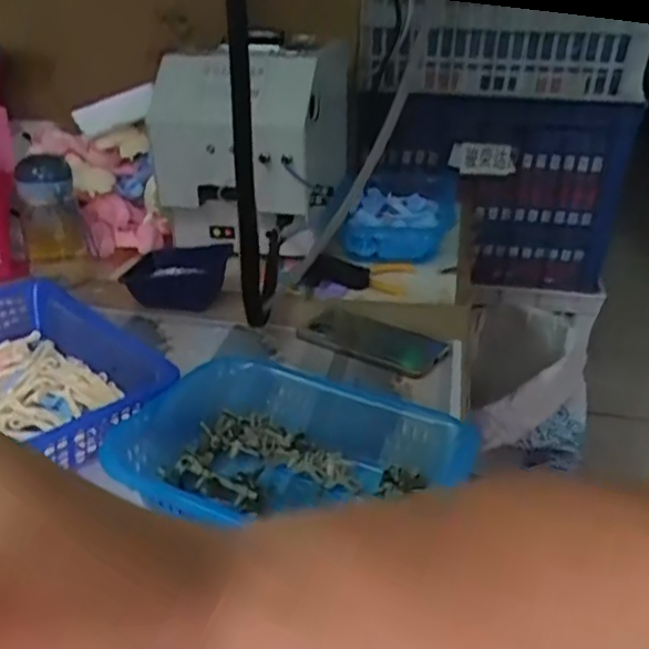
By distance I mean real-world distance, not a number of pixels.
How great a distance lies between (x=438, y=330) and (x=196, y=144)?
383 millimetres

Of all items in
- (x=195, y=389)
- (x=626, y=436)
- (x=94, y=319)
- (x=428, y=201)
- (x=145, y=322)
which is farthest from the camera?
(x=626, y=436)

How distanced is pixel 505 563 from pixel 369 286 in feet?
2.237

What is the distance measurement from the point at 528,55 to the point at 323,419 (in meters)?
0.840

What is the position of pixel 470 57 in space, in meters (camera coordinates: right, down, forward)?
(0.255, -0.469, 1.195)

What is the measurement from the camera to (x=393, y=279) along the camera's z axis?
2.993 ft

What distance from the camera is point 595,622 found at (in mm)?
236

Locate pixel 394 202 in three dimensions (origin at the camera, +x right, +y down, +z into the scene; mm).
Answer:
(109, -190, 1059)

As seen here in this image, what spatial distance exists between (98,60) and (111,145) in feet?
0.905

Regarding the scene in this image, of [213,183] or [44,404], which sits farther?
[213,183]

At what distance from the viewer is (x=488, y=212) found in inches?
54.82

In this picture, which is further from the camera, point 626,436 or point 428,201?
point 626,436

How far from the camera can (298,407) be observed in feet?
1.992

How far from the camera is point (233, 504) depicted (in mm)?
524

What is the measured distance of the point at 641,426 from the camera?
1.755m

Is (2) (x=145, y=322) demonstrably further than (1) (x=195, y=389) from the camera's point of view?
Yes

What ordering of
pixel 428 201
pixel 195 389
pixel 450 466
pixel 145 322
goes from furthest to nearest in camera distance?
pixel 428 201 > pixel 145 322 > pixel 195 389 > pixel 450 466

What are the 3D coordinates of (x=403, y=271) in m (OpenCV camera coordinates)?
(0.107, -0.071, 0.917)

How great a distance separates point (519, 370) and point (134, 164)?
27.96 inches

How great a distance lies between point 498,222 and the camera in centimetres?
140.1

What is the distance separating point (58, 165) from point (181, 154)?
0.151m

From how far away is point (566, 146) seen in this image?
4.194ft

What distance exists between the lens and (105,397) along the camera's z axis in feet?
2.098
